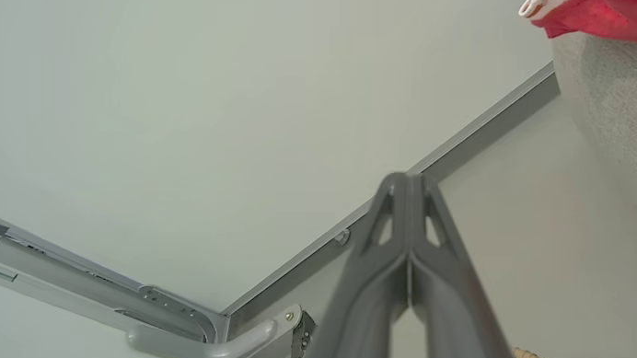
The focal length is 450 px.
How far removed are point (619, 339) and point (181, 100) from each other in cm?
66.5

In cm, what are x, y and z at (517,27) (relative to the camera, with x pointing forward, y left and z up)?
(63.6, -29.2, 22.5)

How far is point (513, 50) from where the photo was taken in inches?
25.96

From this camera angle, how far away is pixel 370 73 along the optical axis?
688 mm

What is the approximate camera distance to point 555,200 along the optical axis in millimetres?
623

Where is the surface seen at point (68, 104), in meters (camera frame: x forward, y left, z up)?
(0.722, 0.357, 0.108)

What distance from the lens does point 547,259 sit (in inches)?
22.94

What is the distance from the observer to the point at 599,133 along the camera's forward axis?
30.8 centimetres

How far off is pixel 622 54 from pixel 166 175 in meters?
0.703

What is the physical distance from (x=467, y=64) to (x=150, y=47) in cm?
45.2

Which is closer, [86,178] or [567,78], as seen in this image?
[567,78]

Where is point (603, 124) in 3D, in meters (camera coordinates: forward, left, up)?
(0.292, -0.199, 0.039)

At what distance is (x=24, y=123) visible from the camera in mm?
742

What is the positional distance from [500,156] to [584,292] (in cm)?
29.9

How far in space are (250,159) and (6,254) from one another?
0.437 meters

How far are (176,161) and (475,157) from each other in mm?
512

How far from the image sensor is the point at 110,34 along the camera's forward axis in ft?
2.156

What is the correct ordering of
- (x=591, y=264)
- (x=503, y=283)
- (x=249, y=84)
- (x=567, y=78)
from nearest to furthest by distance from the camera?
1. (x=567, y=78)
2. (x=591, y=264)
3. (x=503, y=283)
4. (x=249, y=84)

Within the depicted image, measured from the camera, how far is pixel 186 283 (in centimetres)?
97.6

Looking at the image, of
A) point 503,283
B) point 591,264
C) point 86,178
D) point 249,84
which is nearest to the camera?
point 591,264

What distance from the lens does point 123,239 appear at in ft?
2.939

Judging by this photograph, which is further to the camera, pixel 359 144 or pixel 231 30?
pixel 359 144
